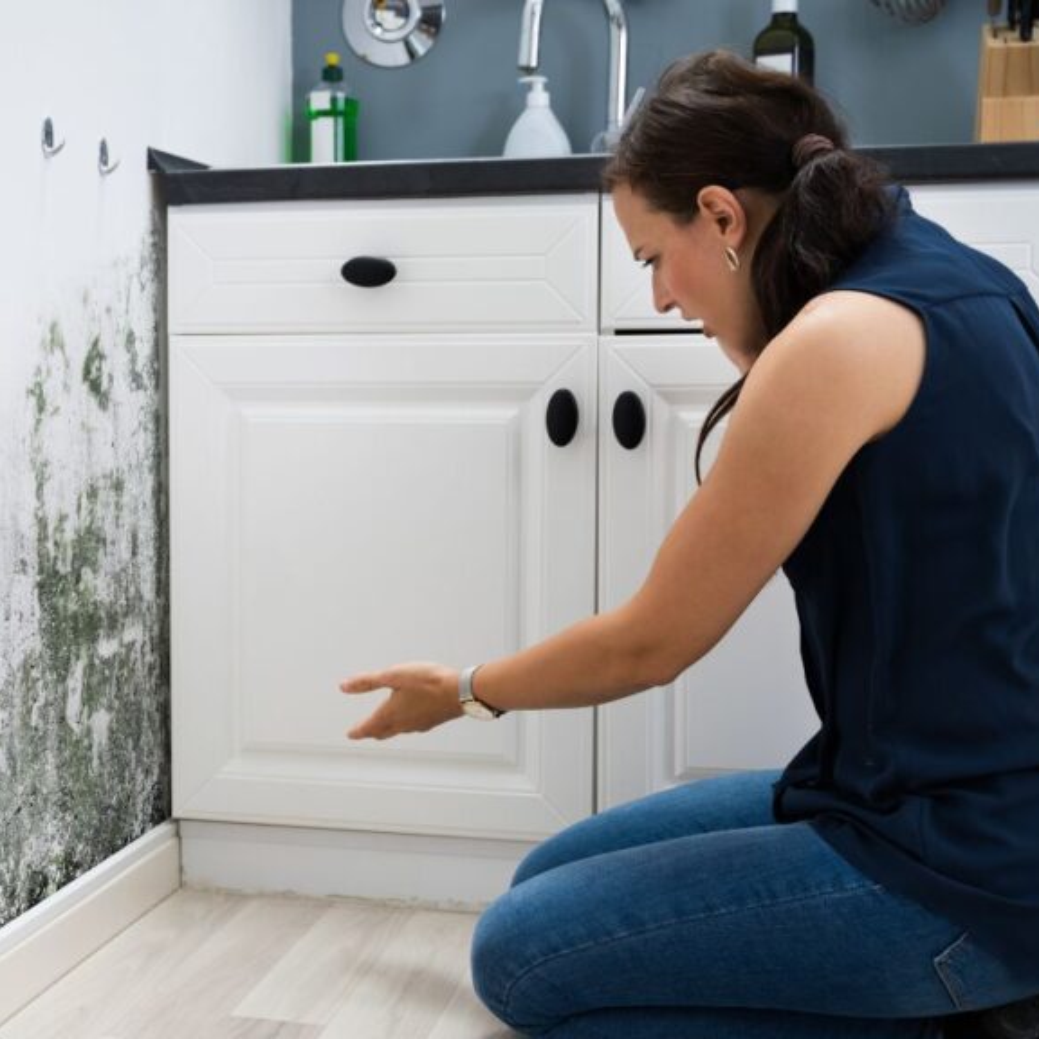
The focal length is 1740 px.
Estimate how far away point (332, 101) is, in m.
2.594
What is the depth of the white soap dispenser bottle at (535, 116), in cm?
249.6
